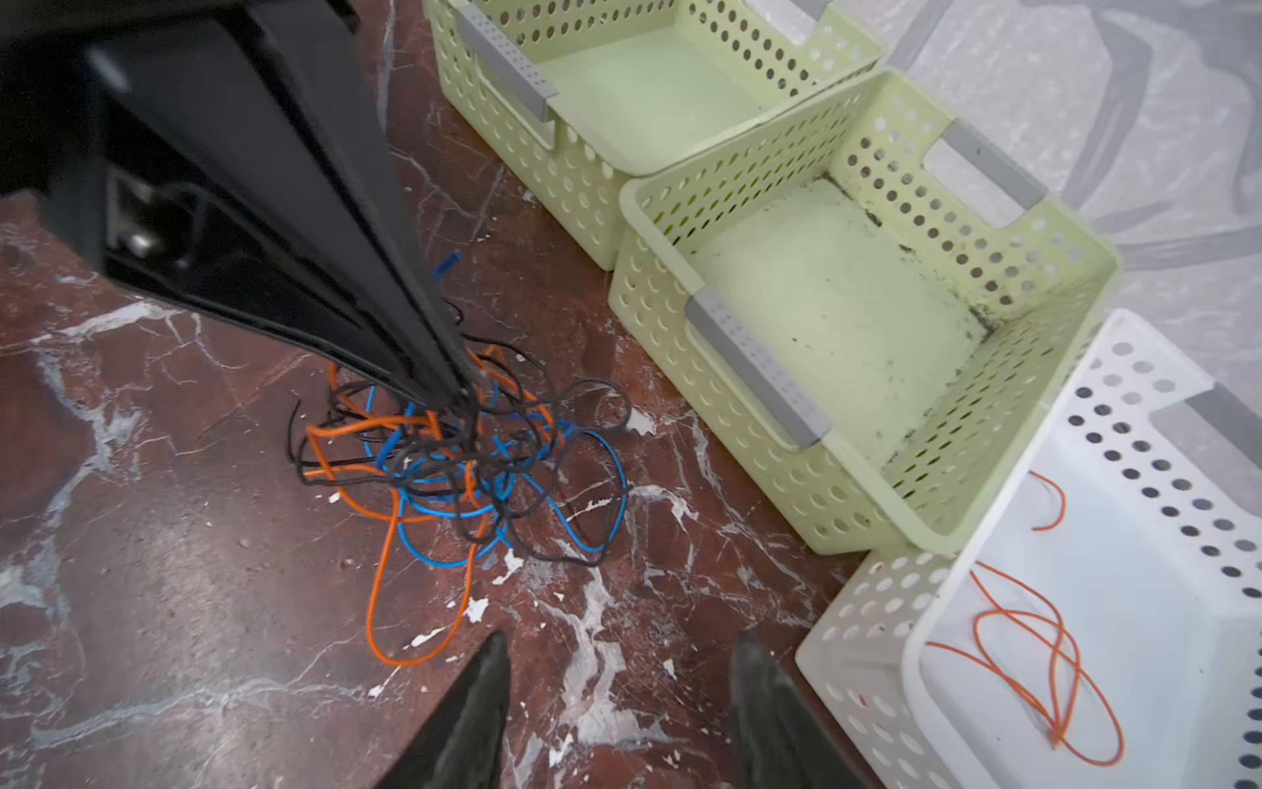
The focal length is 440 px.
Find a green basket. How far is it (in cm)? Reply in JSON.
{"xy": [869, 335], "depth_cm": 32.8}
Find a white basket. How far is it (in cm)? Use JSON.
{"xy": [917, 694], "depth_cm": 14.7}
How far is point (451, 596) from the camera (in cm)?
20.4
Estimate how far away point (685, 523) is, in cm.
24.2
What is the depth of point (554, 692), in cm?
19.7
